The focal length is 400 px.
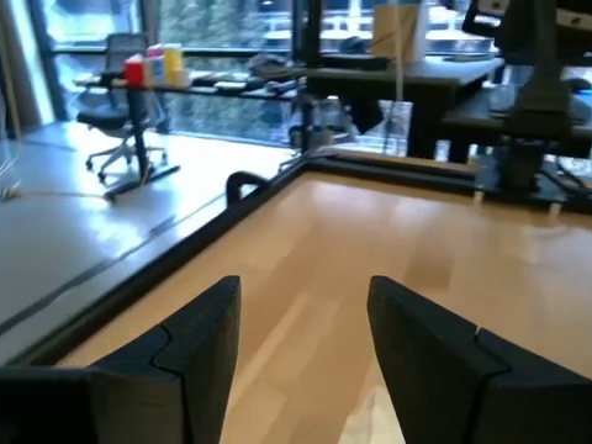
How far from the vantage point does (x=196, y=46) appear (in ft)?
11.150

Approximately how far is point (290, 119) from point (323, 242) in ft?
9.814

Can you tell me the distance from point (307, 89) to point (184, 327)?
1.105m

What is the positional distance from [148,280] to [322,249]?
0.709 feet

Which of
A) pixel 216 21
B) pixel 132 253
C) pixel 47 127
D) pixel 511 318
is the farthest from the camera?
pixel 47 127

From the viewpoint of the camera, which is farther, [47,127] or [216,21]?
[47,127]

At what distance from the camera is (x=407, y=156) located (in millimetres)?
1019

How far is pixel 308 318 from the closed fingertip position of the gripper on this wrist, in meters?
0.294

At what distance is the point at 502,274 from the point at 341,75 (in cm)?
71.3

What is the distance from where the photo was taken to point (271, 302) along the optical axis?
0.414 meters

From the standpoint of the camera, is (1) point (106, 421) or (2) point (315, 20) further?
(2) point (315, 20)

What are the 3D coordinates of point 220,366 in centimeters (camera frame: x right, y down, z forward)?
(-1.6, 3.0, 8.0)

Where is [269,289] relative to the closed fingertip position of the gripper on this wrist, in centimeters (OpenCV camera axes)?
(-3.3, 5.3, 32.7)

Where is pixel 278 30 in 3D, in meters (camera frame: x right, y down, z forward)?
(-0.148, -1.538, 3.204)

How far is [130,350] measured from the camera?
6.3 centimetres

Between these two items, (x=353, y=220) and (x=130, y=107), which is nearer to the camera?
(x=353, y=220)

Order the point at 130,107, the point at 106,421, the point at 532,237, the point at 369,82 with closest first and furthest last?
the point at 106,421, the point at 532,237, the point at 369,82, the point at 130,107

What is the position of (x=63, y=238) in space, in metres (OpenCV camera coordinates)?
(-1.300, 0.093, 2.142)

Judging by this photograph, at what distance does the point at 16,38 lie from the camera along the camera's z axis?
3540 mm

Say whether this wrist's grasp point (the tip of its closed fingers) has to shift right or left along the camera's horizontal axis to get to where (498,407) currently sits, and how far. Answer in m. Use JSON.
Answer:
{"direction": "right", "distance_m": 0.025}

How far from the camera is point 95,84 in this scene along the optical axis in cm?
244.7

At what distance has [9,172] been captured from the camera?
119.40 inches

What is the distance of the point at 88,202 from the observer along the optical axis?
2564 mm

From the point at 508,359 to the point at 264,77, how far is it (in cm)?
221.2

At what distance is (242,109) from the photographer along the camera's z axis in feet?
11.406

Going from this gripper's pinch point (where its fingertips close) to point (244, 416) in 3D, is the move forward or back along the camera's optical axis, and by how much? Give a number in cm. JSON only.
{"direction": "forward", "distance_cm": 18.1}

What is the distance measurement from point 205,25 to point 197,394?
12.275ft
